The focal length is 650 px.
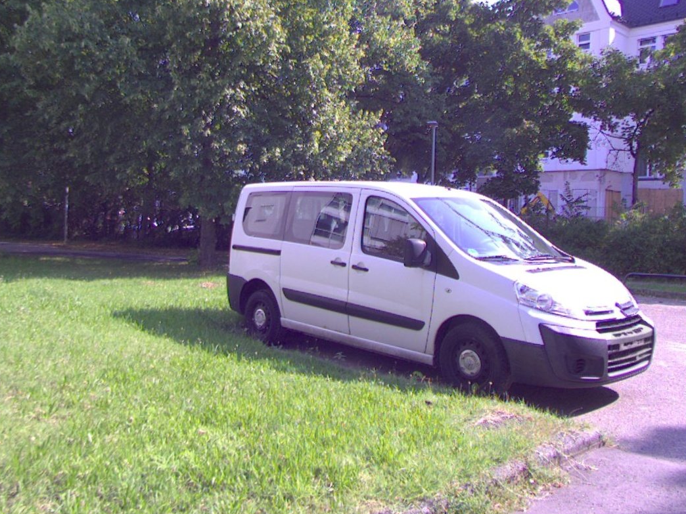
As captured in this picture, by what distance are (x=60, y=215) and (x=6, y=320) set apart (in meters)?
28.0

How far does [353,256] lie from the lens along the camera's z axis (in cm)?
673

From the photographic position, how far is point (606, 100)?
2083cm

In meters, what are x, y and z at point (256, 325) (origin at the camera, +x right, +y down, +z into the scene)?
(-1.07, 0.81, 7.97)

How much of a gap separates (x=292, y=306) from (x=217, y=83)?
765 centimetres

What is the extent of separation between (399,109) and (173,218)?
1227cm

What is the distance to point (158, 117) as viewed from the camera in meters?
14.3

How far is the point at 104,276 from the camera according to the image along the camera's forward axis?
43.7 ft

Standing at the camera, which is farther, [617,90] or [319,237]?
[617,90]

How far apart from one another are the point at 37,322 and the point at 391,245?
3.72 meters

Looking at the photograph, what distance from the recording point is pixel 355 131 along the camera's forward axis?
14.7 m

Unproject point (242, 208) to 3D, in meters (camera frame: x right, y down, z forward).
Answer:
(-1.29, -0.60, 8.26)

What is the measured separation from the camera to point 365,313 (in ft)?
21.6

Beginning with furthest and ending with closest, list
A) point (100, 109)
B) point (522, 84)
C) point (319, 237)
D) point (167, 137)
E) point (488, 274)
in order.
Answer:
point (522, 84) → point (100, 109) → point (167, 137) → point (319, 237) → point (488, 274)

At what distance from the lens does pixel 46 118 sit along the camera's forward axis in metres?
16.8

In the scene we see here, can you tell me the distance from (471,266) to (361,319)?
4.57ft

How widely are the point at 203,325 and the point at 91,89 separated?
845cm

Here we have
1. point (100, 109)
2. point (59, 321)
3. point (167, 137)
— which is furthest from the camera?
point (100, 109)

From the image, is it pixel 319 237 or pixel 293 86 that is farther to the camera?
pixel 293 86

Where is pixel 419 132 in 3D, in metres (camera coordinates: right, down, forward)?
(2.50, -3.98, 21.68)

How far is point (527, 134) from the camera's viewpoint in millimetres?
21429

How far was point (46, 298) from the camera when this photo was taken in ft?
27.3

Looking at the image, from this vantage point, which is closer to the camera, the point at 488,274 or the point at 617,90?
the point at 488,274
